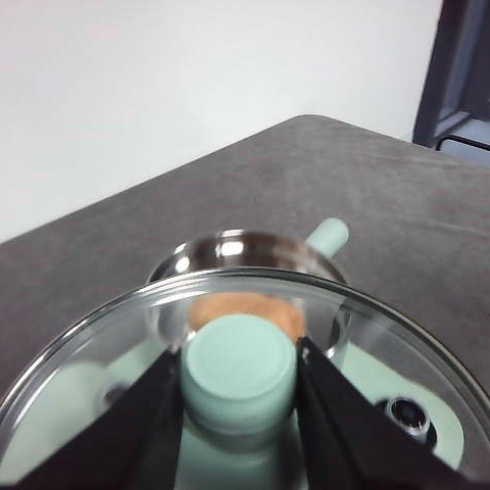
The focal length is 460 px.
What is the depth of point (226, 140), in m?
0.88
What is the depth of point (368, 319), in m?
0.19
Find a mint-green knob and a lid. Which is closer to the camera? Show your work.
Mint-green knob: pixel (239, 359), depth ≈ 11.3 cm
Lid: pixel (400, 368), depth ≈ 17.8 cm
Comparison: 11.3 < 17.8
Closer to the camera: mint-green knob
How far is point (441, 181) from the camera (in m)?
0.78
